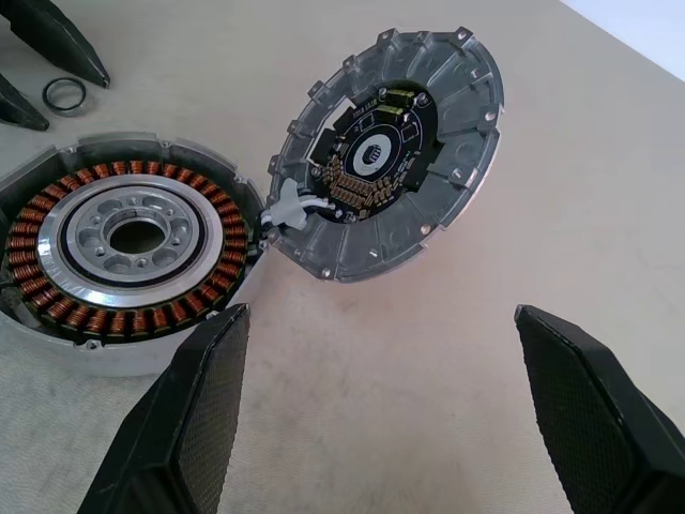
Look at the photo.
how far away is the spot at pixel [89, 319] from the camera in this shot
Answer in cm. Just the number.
12.9
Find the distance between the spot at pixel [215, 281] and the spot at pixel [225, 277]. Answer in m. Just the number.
0.005
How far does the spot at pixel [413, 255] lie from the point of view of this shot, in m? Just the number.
0.112
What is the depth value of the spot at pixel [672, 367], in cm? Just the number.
20.5
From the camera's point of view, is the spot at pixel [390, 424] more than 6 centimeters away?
yep
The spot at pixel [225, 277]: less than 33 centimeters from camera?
yep
